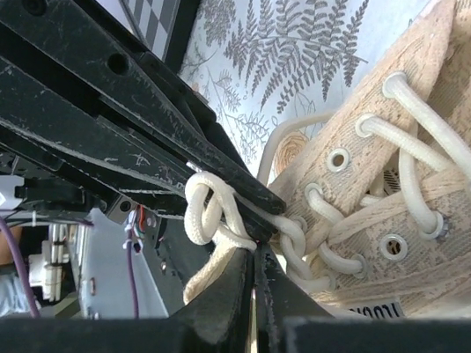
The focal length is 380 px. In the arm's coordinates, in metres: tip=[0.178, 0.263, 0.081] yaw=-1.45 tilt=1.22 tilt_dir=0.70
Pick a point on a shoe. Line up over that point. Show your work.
Shoe: pixel (457, 211)
Going straight down, the gripper lands at: (384, 240)
Offset right in the picture ≈ 0.068 m
Offset up in the picture ≈ 0.014 m
Picture right, in the arm's axes = (cos(yaw), sin(yaw)) = (cos(-1.45), sin(-1.45)) = (0.121, -0.993)
Picture up, in the arm's axes = (-sin(yaw), cos(yaw)) = (0.993, 0.121)
Move = offset right * picture right + offset up * picture up = 0.068 * (0.121, -0.993) + 0.014 * (0.993, 0.121) = (0.022, -0.066) m
New position = tip + move = (0.178, 0.263) + (0.022, -0.066) = (0.200, 0.197) m
Distance to move = sqrt(0.022^2 + (-0.066)^2) = 0.070 m
Lined up before the move (within 0.02 m)? 0.070 >= 0.02, so no
